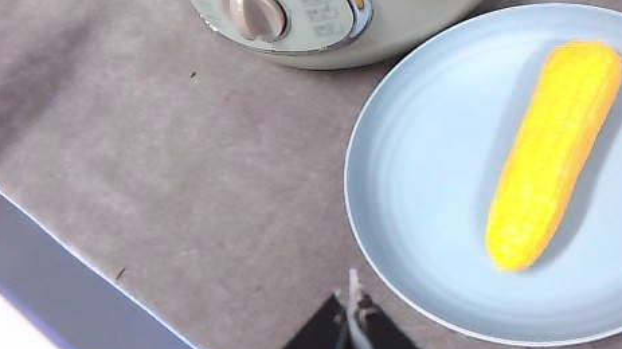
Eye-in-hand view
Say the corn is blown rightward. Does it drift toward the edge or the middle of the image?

The edge

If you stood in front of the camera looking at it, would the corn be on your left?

Yes

